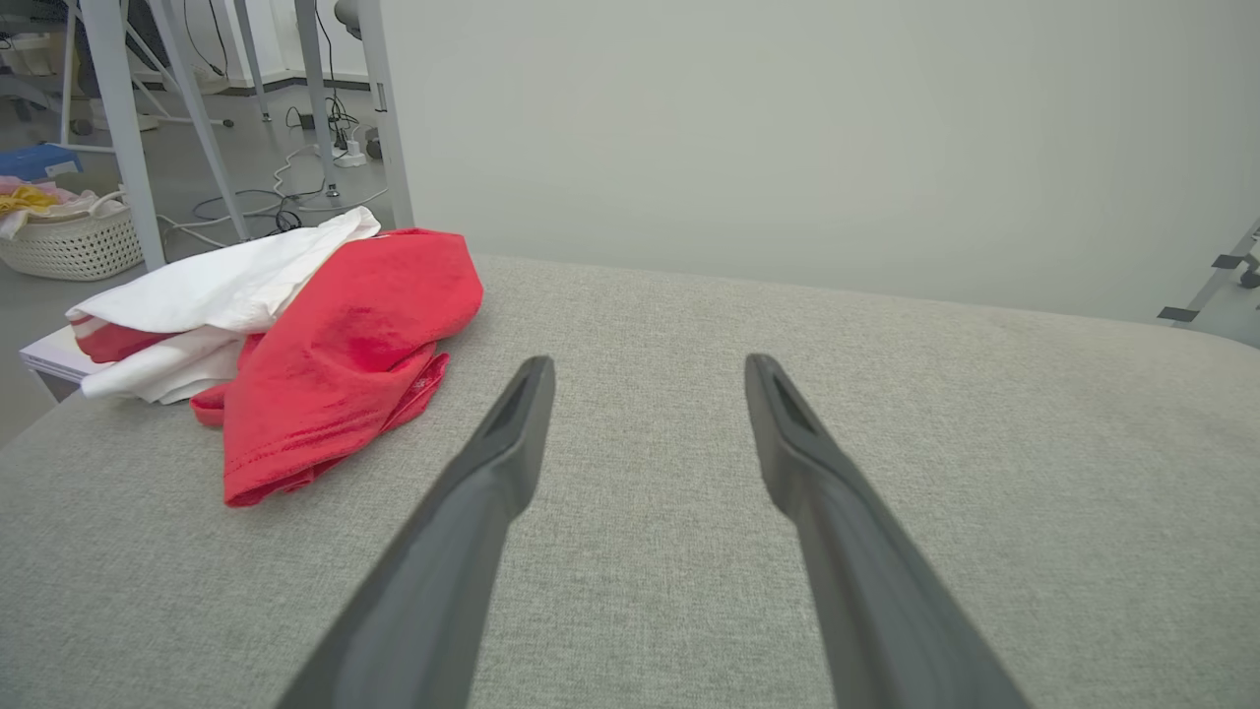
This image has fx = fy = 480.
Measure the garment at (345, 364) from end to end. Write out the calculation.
True span ≈ 18.5 cm
Endpoints: (224, 483), (466, 247)
Apparent span = sqrt((466 - 224)^2 + (483 - 247)^2) = 338 px
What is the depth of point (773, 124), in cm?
58.5
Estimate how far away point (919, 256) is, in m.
0.669
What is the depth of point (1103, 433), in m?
0.305
